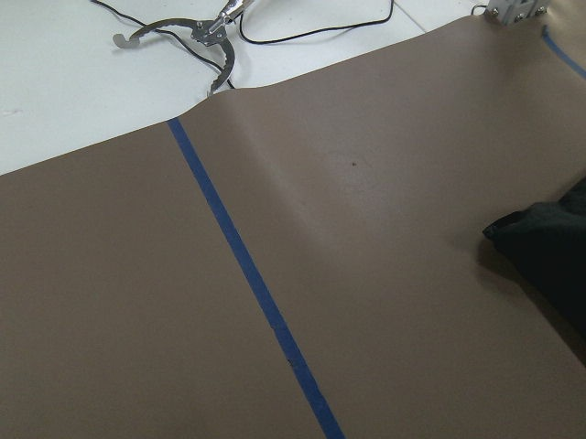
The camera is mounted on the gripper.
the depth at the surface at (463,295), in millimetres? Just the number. 305
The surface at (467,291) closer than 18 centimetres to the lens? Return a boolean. False
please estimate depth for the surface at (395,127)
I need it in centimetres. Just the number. 38.7
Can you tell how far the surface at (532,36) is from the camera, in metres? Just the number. 0.461
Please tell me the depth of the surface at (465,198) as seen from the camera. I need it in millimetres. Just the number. 349
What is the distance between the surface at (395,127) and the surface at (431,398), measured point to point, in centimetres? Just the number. 23.0
